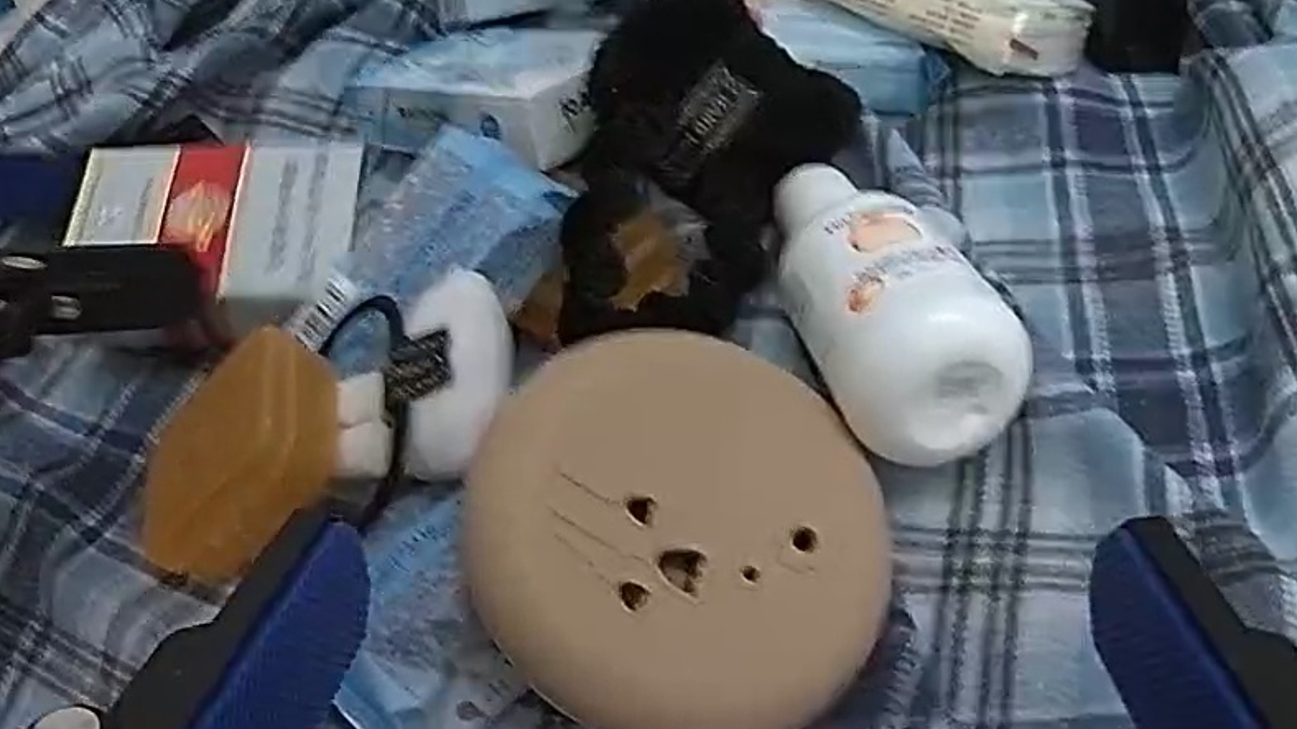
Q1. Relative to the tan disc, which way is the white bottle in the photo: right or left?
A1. right

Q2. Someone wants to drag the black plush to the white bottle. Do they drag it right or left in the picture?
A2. right

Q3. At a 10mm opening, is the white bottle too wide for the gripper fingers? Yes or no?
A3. Yes.

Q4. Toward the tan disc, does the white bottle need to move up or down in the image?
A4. down

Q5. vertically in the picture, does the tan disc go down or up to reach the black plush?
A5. up

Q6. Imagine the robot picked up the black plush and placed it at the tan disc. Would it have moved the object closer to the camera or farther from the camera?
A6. closer

